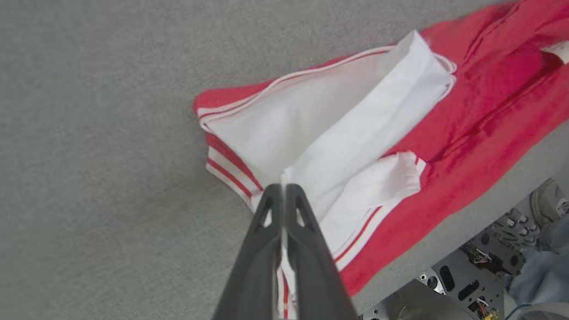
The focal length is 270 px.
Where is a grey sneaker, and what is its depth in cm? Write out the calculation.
Position in the image: (550, 206)
Endpoints: (532, 211), (563, 193)
Apparent size = √((563 - 532)² + (211 - 193)²) = 36 px
Actual size ≈ 11.0 cm
Distance = focal length × actual size / apparent size = 270 × 11.0 / 36 = 82.5 cm
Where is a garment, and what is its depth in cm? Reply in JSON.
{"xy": [524, 87], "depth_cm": 26.1}
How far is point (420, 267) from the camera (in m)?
0.289
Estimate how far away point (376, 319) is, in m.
0.517
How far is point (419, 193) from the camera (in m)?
0.238
